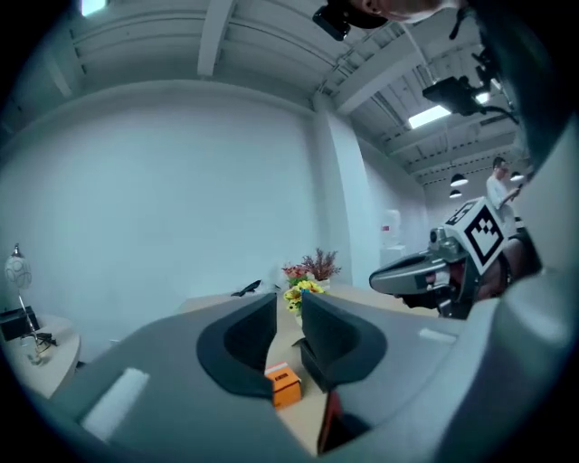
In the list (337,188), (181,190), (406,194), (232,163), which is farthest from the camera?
(406,194)

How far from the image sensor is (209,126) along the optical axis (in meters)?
0.877

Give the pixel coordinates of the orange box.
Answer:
(284, 382)

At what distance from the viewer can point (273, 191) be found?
1142 mm

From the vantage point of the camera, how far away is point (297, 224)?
123.1 centimetres

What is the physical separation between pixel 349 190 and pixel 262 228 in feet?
3.170

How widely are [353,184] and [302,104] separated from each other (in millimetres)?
1273

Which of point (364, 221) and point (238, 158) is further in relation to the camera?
point (364, 221)

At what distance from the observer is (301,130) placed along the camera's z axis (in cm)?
140.1

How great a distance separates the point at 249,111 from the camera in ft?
3.508

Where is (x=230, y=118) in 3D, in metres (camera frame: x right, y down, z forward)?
(-0.533, -1.003, 0.972)

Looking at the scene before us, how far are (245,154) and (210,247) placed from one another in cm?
80.0

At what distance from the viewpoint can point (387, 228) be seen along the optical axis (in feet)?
5.202

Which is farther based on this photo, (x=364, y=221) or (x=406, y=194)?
(x=406, y=194)

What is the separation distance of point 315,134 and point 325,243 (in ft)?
4.538

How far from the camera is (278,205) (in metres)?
1.152

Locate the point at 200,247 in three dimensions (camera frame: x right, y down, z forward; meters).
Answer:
(-0.609, 0.120, 0.834)

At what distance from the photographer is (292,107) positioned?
4.376 ft
